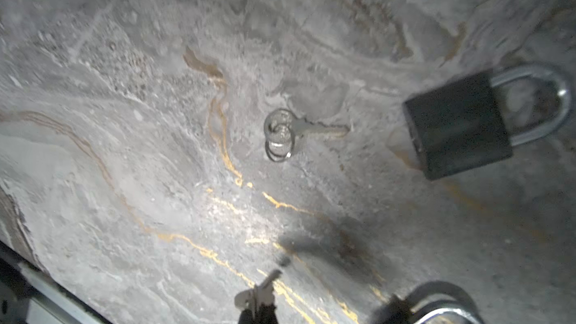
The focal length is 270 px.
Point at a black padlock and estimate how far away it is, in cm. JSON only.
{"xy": [454, 119], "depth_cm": 10.2}
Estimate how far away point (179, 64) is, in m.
0.151
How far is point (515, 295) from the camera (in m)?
0.112
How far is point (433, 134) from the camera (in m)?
0.104
